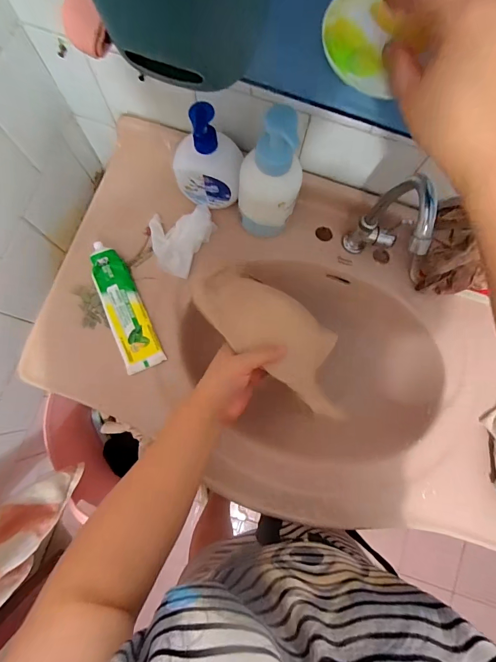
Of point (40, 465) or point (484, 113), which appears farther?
point (40, 465)

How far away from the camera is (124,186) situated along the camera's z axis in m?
0.548

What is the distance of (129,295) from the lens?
517 millimetres

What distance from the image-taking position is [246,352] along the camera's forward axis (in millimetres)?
393

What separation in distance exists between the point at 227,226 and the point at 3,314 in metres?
0.389

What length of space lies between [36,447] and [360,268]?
78.0 cm

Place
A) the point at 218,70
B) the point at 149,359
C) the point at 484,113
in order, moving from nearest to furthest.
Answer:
the point at 484,113, the point at 218,70, the point at 149,359

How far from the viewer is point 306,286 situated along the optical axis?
22.48 inches

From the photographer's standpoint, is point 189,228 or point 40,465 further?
point 40,465

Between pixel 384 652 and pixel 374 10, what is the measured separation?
450mm

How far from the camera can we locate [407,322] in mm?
545

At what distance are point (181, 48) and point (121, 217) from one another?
13.39 inches

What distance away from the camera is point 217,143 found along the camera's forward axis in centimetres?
46.4

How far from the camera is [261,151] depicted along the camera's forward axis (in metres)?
0.416

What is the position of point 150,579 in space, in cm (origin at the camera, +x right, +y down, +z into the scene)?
(-9.0, 23.2, 32.9)

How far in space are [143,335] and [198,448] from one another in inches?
8.15

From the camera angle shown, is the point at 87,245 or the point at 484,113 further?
the point at 87,245

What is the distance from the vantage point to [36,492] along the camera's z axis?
26.78 inches

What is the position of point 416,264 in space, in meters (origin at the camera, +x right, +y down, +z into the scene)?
(0.258, -0.102, 0.550)

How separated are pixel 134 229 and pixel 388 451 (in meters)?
0.511

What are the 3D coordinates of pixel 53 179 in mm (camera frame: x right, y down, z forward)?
(-318, -249, 579)

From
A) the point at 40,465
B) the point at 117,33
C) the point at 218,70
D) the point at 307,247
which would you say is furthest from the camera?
the point at 40,465

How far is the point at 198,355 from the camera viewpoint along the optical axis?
0.508 metres
